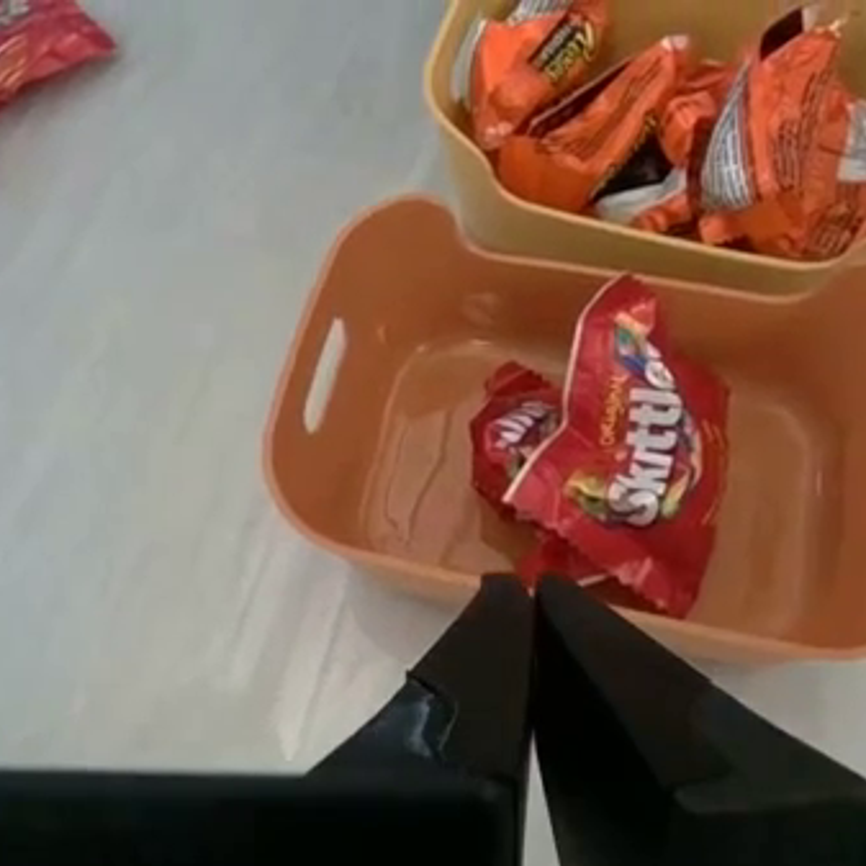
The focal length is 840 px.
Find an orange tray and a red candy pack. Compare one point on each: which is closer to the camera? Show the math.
Orange tray: at (433, 309), depth ≈ 25.1 cm
Red candy pack: at (620, 479), depth ≈ 20.7 cm
Compare the depths: 20.7 < 25.1
Answer: red candy pack
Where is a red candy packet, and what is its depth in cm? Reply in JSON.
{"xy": [21, 39], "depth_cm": 33.0}
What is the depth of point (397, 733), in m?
0.065
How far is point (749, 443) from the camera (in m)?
0.247
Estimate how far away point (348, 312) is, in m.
0.227
